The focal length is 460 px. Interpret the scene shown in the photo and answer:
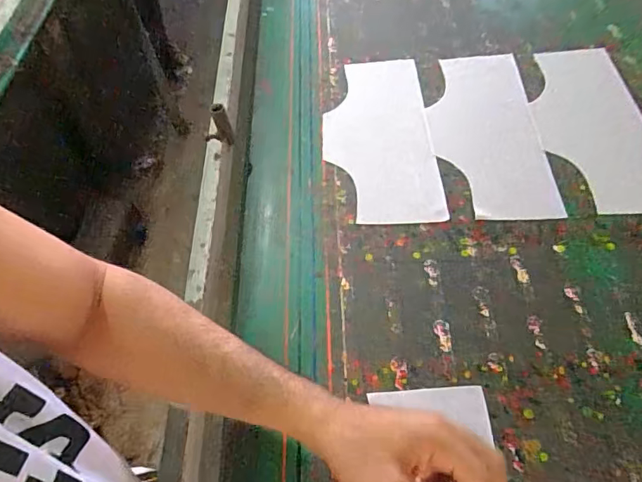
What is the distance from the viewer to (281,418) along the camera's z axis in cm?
36.0

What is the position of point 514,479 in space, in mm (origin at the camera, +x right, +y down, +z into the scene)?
(178, 219, 424)

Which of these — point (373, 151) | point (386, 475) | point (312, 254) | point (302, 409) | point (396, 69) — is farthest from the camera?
point (396, 69)

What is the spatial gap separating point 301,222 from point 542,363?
1.026ft

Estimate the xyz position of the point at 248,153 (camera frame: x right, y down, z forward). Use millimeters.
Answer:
(-102, -123, 648)

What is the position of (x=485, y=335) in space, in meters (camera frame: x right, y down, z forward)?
(0.178, 0.102, 0.500)

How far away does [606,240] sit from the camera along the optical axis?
1.815ft

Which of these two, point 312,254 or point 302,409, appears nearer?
point 302,409

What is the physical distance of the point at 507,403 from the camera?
18.07 inches

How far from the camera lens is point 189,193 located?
5.309ft

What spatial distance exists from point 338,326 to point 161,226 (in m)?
1.259

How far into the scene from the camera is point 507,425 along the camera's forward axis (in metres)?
0.448

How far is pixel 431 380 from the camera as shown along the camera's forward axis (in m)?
0.475

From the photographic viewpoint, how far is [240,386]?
1.212 feet

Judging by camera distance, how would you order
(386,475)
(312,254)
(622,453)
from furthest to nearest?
1. (312,254)
2. (622,453)
3. (386,475)

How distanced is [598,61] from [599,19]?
15.4 centimetres

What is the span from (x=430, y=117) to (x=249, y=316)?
390 millimetres

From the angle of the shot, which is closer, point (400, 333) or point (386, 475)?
point (386, 475)

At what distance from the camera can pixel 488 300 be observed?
519 mm

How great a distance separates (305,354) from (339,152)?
28.8 centimetres

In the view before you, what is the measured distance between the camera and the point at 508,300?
520mm

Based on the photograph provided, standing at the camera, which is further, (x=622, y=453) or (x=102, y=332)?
(x=622, y=453)

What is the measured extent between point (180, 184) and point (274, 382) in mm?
1370
